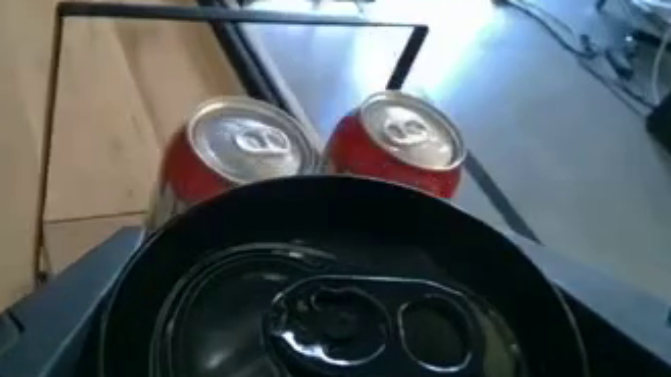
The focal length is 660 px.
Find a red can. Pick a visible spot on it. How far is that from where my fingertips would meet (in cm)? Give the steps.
Where the fingertips would meet: at (331, 255), depth ≈ 10.9 cm
Red can: at (398, 141), depth ≈ 30.4 cm
Forward = object depth - fingertip depth = 30.4 - 10.9 = 19.5 cm
Right of the fingertips ≈ 5.0 cm
Down from the fingertips ≈ -1.9 cm
Total distance = √(forward² + right² + down²) = √(19.5² + 5.0² + (-1.9)²) = 20.2 cm
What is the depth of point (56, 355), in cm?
6.3
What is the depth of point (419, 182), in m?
0.299
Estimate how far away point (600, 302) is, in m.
0.076
